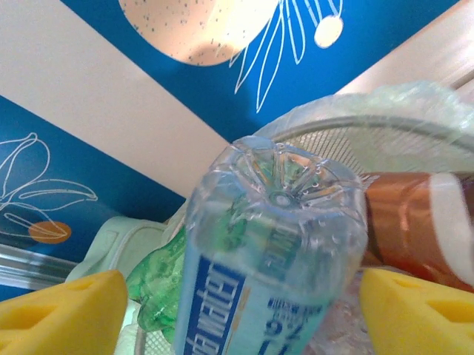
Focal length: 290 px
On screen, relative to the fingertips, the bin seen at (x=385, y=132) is higher.
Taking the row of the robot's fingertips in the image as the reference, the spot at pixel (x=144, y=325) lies below it.
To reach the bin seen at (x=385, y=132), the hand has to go right.
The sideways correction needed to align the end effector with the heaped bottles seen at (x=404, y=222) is 7.4 centimetres to the right.
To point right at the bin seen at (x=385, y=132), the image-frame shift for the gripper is up.
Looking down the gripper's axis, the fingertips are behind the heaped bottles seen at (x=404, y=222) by 4.1 centimetres.
